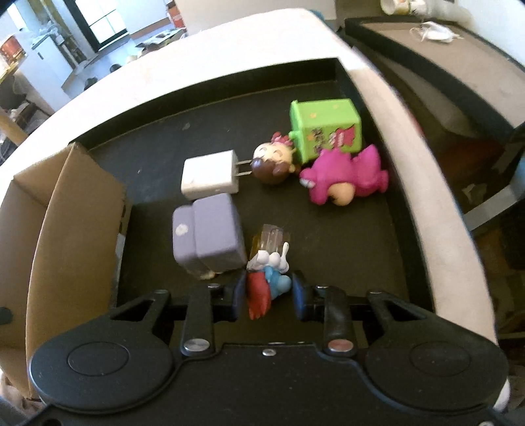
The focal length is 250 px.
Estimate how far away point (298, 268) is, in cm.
15.9
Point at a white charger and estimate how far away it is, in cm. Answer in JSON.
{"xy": [208, 175], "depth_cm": 18.7}
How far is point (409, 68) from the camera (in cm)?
25.2
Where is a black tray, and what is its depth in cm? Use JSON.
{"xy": [363, 244], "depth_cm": 15.7}
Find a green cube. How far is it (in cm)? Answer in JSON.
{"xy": [321, 125], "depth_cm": 15.7}
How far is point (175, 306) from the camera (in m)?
0.081
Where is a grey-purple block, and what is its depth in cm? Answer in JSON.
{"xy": [219, 242], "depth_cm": 13.9}
